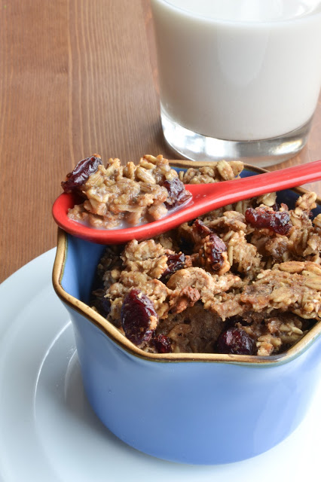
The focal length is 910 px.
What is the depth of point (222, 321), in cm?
29.6
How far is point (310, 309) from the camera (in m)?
0.276
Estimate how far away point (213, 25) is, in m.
0.401
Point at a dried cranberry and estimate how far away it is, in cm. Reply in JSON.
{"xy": [138, 316], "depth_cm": 27.7}
